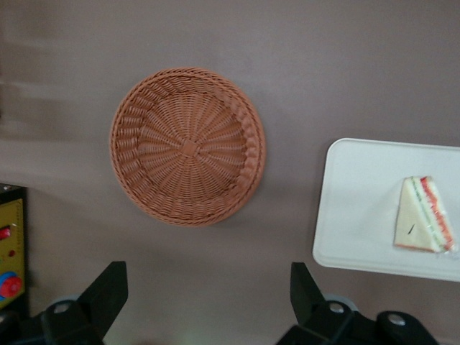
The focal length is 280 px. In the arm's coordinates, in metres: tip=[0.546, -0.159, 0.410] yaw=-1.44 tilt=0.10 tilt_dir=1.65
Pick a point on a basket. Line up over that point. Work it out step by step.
Basket: at (187, 138)
Going straight down, the gripper lands at: (243, 171)
Offset right in the image ≈ -0.111 m
Offset up in the image ≈ 0.064 m
Image right, in the arm's axes = (cos(yaw), sin(yaw)) = (cos(-1.44), sin(-1.44)) = (0.130, -0.991)
Image up, in the arm's axes = (-sin(yaw), cos(yaw)) = (0.991, 0.130)
Move = offset right * image right + offset up * image up = -0.111 * (0.130, -0.991) + 0.064 * (0.991, 0.130) = (0.049, 0.118) m
Goal = tip + move = (0.546, -0.159) + (0.049, 0.118) = (0.595, -0.041) m
Distance to move = sqrt(0.049^2 + 0.118^2) = 0.128 m
Lined up before moving (within 0.02 m)? 0.128 >= 0.02, so no
